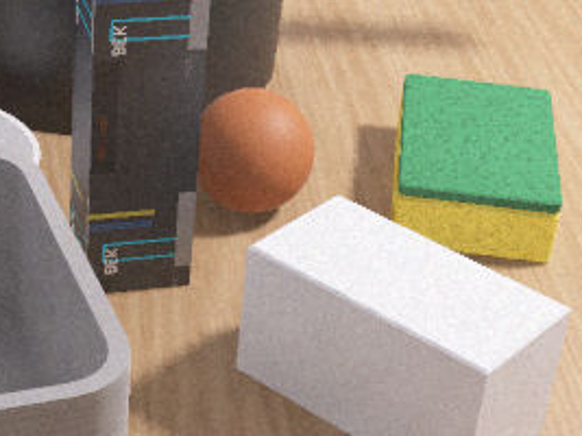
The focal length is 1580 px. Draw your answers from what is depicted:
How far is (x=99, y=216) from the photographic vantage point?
0.64m

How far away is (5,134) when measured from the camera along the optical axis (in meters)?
0.73

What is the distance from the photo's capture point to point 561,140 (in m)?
0.81

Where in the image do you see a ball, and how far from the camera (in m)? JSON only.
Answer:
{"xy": [253, 151], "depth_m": 0.691}

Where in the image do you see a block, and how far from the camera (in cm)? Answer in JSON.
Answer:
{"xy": [399, 343], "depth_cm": 56.3}

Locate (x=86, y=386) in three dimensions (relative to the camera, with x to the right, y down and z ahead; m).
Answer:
(-0.063, 0.052, 0.485)

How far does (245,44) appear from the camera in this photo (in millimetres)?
791

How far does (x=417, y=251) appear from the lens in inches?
23.71

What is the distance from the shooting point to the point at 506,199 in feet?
2.29

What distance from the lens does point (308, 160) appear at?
70.8 cm

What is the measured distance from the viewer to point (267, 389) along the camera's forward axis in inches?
24.34

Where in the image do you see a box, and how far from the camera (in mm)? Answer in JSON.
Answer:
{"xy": [140, 42], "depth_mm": 603}
